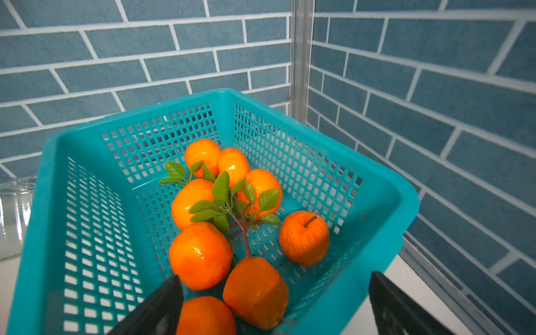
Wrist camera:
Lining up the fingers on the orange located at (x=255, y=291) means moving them 12 millimetres left and 64 millimetres down.
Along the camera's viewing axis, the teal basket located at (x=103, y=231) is 200 millimetres out.
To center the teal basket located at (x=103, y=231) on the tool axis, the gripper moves 178 millimetres left and 53 millimetres down.
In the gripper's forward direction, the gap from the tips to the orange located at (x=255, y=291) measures 36 millimetres.
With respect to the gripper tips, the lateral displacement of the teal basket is 178 millimetres left.
